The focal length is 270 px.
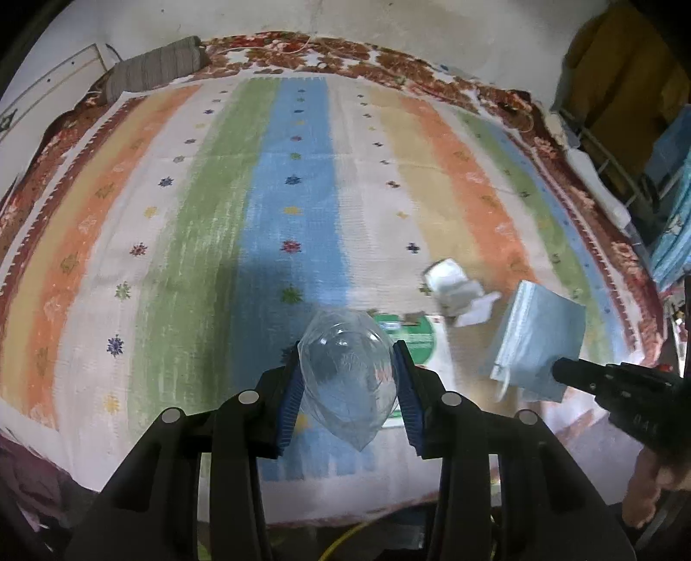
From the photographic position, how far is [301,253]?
0.283 m

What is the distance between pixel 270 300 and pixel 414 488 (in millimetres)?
229

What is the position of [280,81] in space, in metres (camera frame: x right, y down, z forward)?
(-0.183, -0.535, 0.526)

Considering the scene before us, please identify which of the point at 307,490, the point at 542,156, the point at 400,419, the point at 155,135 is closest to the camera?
the point at 307,490

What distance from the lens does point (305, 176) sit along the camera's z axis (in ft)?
1.141

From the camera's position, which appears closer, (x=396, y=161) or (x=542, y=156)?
(x=396, y=161)

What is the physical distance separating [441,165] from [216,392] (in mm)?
492

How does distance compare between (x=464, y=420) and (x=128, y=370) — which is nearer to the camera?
(x=464, y=420)

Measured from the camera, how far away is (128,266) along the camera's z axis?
227 millimetres

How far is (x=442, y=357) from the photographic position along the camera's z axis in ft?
0.730

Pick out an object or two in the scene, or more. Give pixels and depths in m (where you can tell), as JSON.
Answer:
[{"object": "striped woven rug", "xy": [215, 241], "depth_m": 0.269}, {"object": "grey striped cushion", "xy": [159, 69]}, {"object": "pale wall", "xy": [388, 21]}]

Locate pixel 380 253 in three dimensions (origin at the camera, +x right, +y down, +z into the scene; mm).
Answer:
(36, -36, 304)

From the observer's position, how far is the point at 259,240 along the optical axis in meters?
0.281

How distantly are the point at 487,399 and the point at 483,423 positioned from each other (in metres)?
0.219

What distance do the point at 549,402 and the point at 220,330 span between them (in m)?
0.395

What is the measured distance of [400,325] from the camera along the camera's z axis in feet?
0.758

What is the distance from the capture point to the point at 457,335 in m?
0.268

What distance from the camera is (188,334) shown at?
0.213 metres
